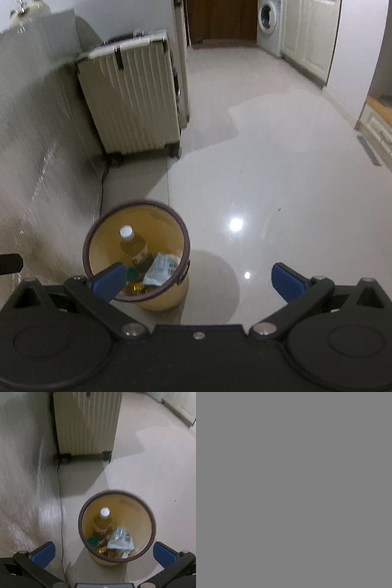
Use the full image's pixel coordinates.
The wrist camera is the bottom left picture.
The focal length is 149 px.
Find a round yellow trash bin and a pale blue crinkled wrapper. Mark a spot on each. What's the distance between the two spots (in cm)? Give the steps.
Round yellow trash bin: at (146, 522), depth ≈ 51.0 cm
Pale blue crinkled wrapper: at (120, 540), depth ≈ 58.8 cm
Difference across the image ≈ 11.4 cm
Depth difference = 58.8 − 51.0 = 7.8 cm
Total distance = √(difference across the image² + depth difference²) = √(11.4² + 7.8²) = 13.8 cm
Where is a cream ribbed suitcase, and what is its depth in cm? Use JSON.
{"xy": [87, 419], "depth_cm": 67.8}
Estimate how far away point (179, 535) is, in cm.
73.9
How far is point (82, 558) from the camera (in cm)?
64.3
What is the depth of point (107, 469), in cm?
92.9
